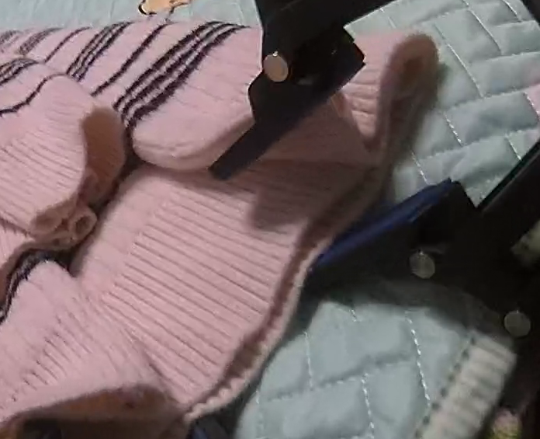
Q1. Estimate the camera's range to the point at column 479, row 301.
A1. 14.1 cm

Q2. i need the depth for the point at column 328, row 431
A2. 13.8 cm

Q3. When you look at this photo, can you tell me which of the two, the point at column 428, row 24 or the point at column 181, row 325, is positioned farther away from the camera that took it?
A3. the point at column 428, row 24

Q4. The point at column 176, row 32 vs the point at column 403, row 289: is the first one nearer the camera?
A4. no

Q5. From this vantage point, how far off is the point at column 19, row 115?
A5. 24.7 cm

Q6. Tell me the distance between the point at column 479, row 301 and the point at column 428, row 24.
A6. 12.0 cm

